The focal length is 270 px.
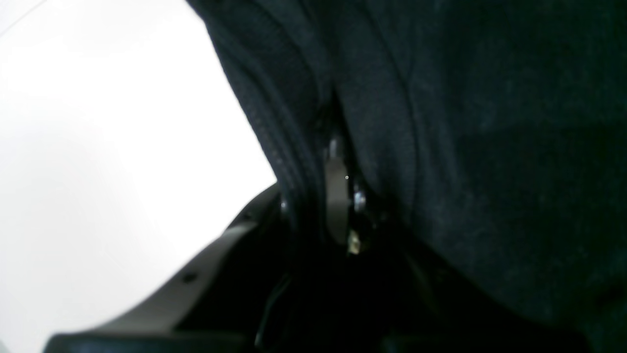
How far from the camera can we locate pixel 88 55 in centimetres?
13.4

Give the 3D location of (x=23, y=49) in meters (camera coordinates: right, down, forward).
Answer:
(-0.168, -0.074, 0.147)

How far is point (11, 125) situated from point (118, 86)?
0.103 m

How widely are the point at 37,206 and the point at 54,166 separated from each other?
0.041m

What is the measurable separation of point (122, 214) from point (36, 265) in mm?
116

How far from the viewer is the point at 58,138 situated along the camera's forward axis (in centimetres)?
15.4

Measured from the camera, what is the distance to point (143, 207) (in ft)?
0.483

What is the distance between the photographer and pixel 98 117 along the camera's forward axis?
0.141 meters

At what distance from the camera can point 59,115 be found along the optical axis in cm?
15.0

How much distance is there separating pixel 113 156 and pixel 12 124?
89mm

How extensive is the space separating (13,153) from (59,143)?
52mm

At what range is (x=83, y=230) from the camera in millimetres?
168

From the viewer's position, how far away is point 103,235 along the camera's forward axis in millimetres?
163

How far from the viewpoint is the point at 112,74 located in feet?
0.434

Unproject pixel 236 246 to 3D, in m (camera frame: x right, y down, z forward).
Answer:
(-0.021, 0.018, 0.070)

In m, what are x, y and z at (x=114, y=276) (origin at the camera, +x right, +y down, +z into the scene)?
(-0.131, 0.062, 0.169)

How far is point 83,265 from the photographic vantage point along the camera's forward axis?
0.581 ft
